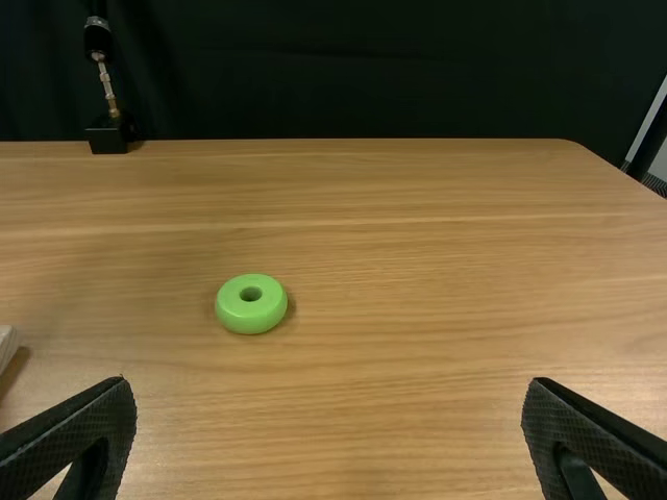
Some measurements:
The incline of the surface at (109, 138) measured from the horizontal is 81°.
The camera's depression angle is 37°.
